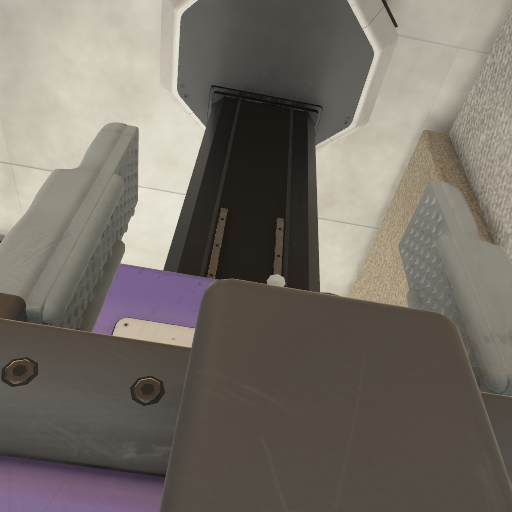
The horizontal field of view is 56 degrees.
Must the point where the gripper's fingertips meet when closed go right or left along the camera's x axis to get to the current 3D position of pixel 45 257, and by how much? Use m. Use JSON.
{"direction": "left", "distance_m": 0.050}

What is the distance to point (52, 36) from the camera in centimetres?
124.2

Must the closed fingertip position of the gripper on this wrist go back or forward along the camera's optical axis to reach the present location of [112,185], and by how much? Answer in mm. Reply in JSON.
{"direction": "back", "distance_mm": 36}

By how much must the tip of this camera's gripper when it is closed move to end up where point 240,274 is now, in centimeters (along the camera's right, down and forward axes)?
(-2.9, 4.7, 50.9)

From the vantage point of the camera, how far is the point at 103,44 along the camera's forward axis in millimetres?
1246

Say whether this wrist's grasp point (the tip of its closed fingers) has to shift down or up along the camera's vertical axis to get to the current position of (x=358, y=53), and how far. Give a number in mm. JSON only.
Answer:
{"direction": "up", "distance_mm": 388}

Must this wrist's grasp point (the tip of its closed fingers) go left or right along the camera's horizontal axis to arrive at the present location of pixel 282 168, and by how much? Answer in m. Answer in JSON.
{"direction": "right", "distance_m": 0.041}

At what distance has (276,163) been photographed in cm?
88.0

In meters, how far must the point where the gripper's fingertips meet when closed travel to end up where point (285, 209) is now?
0.633

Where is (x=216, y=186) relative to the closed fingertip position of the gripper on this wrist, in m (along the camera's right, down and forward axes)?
(-0.073, -0.094, 0.644)

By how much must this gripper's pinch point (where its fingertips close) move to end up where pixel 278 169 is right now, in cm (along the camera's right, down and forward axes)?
(3.3, -13.4, 71.0)

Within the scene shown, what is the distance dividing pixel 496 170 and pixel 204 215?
65.6cm

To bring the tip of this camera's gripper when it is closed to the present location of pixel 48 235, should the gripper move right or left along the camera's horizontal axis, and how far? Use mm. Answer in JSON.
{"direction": "left", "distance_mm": 51}

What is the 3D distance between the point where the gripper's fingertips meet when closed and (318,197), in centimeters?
139.6

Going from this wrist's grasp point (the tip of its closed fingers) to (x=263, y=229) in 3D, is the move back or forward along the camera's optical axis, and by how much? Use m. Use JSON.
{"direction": "forward", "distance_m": 0.585}

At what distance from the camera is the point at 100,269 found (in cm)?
12.6

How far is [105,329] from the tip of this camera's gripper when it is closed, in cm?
23.1

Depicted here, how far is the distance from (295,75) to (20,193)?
3.502 ft

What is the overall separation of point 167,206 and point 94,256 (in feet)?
4.968

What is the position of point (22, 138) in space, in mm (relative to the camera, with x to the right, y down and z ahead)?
(-708, -356, 1460)
